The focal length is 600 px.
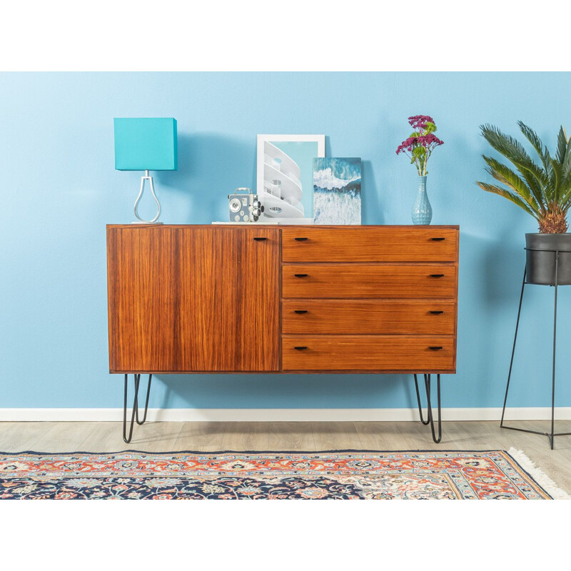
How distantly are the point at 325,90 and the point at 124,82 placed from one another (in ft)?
3.47

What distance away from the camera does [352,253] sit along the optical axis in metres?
2.78

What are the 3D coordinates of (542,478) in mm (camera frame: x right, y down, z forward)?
(1057, 795, 2461)

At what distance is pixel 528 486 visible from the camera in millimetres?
2387

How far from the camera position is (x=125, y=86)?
3.14 m

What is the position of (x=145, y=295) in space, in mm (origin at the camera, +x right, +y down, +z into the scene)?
(-657, 49, 2811)

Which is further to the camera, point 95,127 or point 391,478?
point 95,127

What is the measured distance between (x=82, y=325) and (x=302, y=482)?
1540mm

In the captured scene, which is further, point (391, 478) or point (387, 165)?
point (387, 165)

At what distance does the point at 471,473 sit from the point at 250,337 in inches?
44.8

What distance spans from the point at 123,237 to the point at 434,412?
6.19 ft

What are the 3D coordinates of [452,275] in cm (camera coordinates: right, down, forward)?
(78, -5, 279)

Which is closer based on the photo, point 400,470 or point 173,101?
point 400,470

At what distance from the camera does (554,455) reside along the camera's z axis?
2.75 metres

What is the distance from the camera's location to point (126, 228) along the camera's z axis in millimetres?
2789

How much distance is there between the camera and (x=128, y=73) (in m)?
3.13

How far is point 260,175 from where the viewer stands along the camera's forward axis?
318 cm

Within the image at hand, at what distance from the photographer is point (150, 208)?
126 inches

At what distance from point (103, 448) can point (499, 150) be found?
7.95 ft

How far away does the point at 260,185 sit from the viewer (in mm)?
3178

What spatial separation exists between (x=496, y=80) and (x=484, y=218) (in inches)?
28.8
